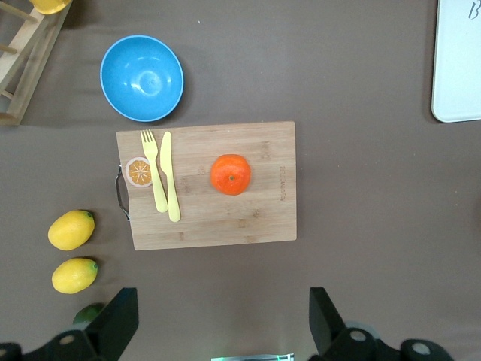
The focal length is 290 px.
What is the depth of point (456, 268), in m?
0.64
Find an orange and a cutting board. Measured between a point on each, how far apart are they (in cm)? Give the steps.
Orange: at (231, 168), depth ≈ 49.7 cm
Cutting board: at (258, 216), depth ≈ 58.1 cm
Offset across the image ≈ 10.3 cm
Depth offset = 58.1 - 49.7 = 8.4 cm
Total distance = √(offset across the image² + depth offset²) = √(10.3² + 8.4²) = 13.3 cm
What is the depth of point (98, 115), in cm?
53.7
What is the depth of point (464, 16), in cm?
51.9
